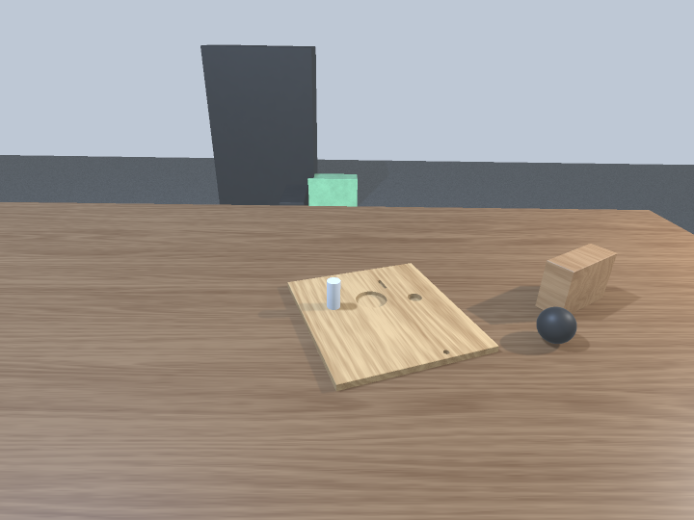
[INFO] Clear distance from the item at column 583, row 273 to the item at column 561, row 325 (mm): 30
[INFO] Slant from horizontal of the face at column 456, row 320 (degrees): 0
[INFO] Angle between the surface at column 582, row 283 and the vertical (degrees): 0
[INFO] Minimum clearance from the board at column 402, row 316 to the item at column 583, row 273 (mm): 108
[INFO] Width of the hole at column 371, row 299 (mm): 41
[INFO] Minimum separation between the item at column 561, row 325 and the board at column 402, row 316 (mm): 55
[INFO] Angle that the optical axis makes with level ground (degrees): 27
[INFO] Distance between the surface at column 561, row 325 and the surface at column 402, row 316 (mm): 179
